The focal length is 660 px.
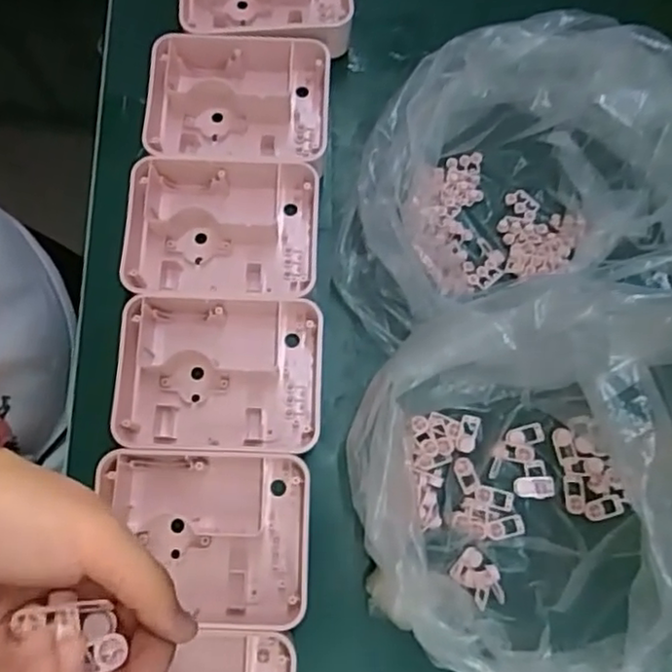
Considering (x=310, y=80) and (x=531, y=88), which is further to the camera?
(x=310, y=80)

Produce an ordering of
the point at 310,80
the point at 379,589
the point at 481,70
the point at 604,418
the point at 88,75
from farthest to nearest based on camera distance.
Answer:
the point at 88,75 → the point at 310,80 → the point at 481,70 → the point at 379,589 → the point at 604,418

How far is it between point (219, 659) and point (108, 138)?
38.7 cm

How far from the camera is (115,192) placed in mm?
528

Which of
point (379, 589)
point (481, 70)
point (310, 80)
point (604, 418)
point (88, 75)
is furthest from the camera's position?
point (88, 75)

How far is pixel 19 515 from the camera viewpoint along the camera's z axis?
21.0cm

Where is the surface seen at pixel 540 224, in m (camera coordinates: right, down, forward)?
(0.146, -0.080, 0.477)

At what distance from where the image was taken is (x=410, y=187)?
44.7 cm

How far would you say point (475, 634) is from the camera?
1.188 feet

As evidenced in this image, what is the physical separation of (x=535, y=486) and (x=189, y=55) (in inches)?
15.14

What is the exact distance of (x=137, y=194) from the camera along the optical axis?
0.442 m

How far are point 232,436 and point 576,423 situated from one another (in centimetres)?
22.6

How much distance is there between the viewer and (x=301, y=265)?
0.462m

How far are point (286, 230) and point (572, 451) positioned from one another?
0.795 feet

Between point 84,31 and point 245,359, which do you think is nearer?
point 245,359

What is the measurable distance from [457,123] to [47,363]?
1.090 ft

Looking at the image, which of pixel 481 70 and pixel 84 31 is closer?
pixel 481 70

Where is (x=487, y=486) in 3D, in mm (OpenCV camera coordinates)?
(97, 96, 430)

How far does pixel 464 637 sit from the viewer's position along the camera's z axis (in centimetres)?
35.9

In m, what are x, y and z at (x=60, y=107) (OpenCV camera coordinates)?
(-0.520, -0.432, 1.207)

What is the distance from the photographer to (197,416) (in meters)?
0.434

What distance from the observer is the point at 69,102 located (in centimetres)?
119.5
